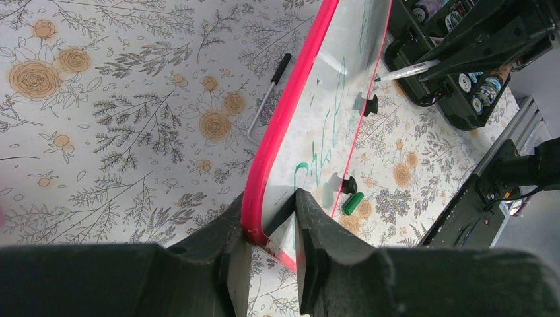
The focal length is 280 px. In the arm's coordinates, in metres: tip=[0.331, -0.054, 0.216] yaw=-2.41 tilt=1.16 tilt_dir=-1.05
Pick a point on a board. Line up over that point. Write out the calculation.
Board: at (304, 153)
Going straight down, the gripper lands at: (277, 197)
Offset right in the image: about 0.005 m
Offset up in the image: about 0.019 m
Image right, in the arm's axes = (cos(yaw), sin(yaw)) = (cos(-2.41), sin(-2.41)) = (-0.744, -0.668)
Image up, in the arm's axes = (-sin(yaw), cos(yaw)) = (0.668, -0.744)
Move = offset right * image right + offset up * image up = 0.005 * (-0.744, -0.668) + 0.019 * (0.668, -0.744) = (0.009, -0.017) m
New position = tip + move = (0.331, -0.054) + (0.009, -0.017) = (0.340, -0.071) m
Length of the move = sqrt(0.009^2 + (-0.017)^2) = 0.019 m
Lined up before the move (within 0.02 m)? 0.019 < 0.02, so yes
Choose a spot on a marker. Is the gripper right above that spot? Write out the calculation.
Marker: at (415, 69)
Going straight down, the gripper lands at: (277, 197)
Offset right in the image: about 0.186 m
Offset up in the image: about 0.154 m
Image right, in the arm's axes = (cos(yaw), sin(yaw)) = (cos(-2.41), sin(-2.41)) = (-0.744, -0.668)
Image up, in the arm's axes = (-sin(yaw), cos(yaw)) = (0.668, -0.744)
Move = offset right * image right + offset up * image up = 0.186 * (-0.744, -0.668) + 0.154 * (0.668, -0.744) = (-0.036, -0.239) m
New position = tip + move = (0.331, -0.054) + (-0.036, -0.239) = (0.295, -0.293) m
Length of the move = sqrt((-0.036)^2 + (-0.239)^2) = 0.242 m
Lined up (within 0.02 m)? 0.242 >= 0.02, so no
